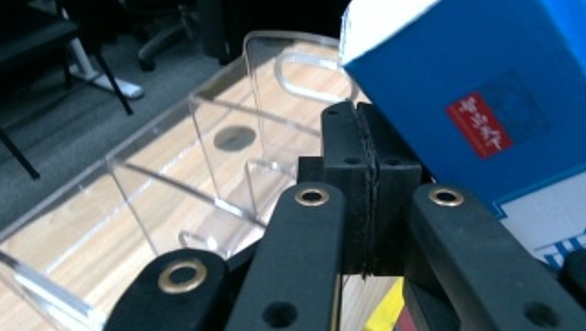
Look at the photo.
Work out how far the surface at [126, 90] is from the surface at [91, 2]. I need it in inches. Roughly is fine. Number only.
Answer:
20
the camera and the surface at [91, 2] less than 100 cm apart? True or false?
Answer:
False.
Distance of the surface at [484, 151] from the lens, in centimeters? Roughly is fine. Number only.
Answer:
9
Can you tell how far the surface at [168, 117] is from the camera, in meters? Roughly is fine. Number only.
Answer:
0.32
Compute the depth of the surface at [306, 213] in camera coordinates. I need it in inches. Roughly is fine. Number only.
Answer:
3
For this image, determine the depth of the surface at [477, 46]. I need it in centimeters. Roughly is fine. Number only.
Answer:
8
